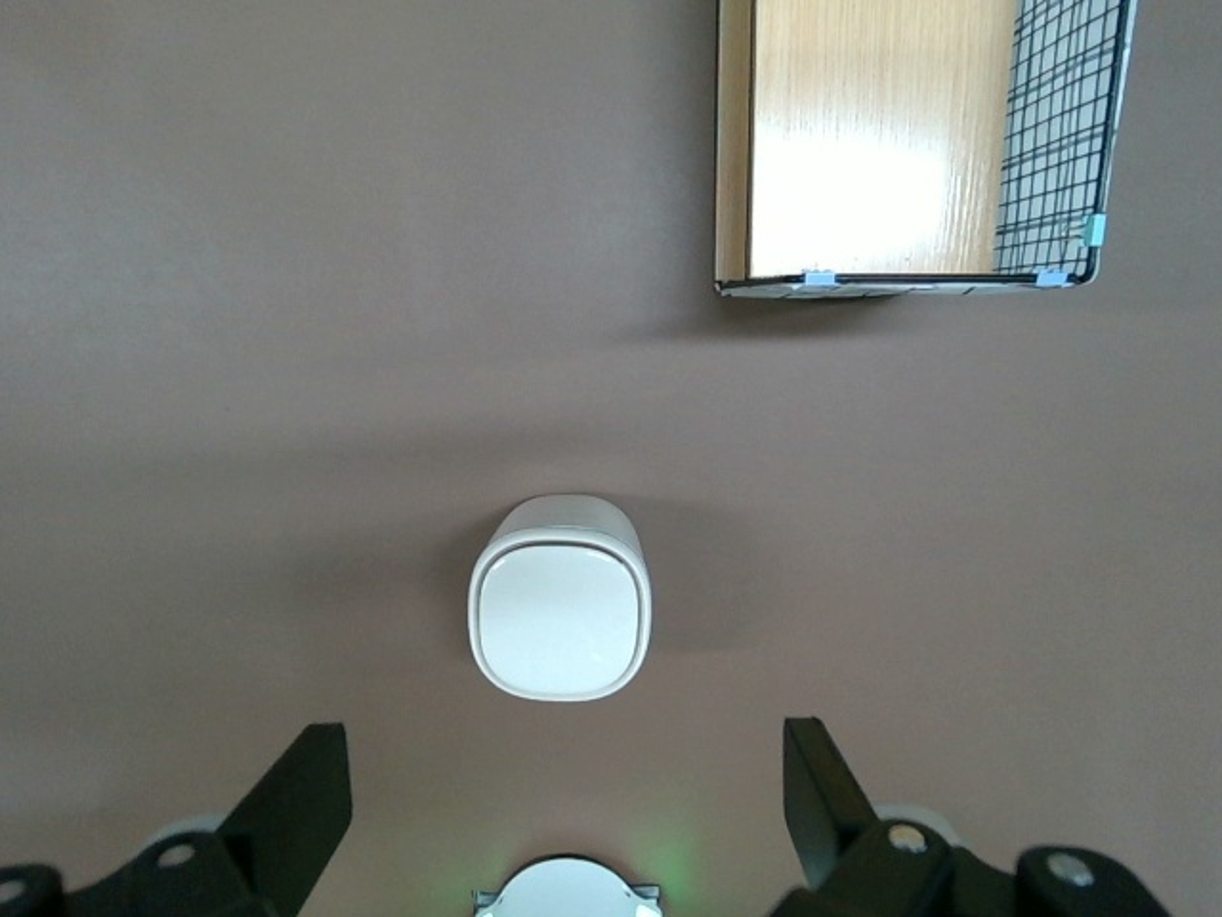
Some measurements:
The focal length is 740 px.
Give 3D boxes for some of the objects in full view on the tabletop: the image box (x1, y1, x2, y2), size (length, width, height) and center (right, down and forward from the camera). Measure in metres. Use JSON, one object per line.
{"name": "white plastic container", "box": [468, 495, 651, 701], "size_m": [0.131, 0.128, 0.139], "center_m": [-0.038, 0.101, 0.601]}

